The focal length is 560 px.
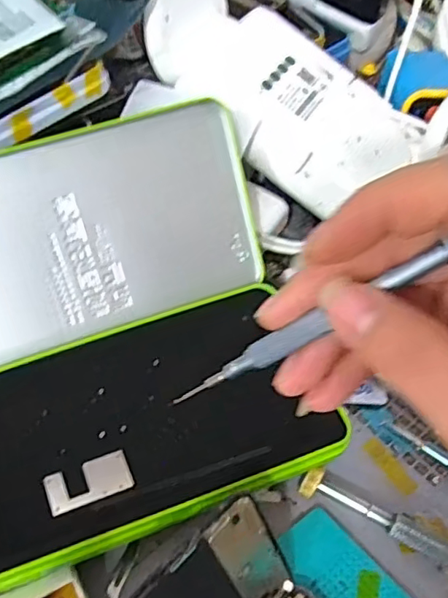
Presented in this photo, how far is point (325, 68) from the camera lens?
38.0cm

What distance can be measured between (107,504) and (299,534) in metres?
0.098

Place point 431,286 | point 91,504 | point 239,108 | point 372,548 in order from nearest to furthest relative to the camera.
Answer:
point 431,286, point 91,504, point 372,548, point 239,108

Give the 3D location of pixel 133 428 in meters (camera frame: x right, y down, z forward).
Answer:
(-0.045, 0.065, 0.270)

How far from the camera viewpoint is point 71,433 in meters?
0.266

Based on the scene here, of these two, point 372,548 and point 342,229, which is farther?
point 372,548

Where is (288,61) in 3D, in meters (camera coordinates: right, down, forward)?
(0.037, -0.140, 0.371)

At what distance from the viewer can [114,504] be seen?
24.7 cm

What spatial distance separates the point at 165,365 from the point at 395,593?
6.23 inches

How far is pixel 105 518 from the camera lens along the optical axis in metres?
0.244

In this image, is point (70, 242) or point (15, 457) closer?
point (15, 457)

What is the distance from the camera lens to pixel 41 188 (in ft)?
0.945

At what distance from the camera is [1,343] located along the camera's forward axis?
0.948ft

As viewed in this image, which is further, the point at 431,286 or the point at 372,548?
the point at 372,548

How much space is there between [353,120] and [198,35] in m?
0.108

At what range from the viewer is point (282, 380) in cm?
20.5

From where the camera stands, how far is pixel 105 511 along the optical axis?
245 mm

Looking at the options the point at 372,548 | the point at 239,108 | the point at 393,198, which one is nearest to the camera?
the point at 393,198

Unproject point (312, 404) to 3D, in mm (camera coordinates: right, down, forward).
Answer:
(33, 40, 209)

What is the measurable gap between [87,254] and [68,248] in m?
0.011

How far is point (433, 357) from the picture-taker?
0.161 m

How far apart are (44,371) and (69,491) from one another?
0.068m

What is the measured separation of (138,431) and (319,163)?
19.2 cm
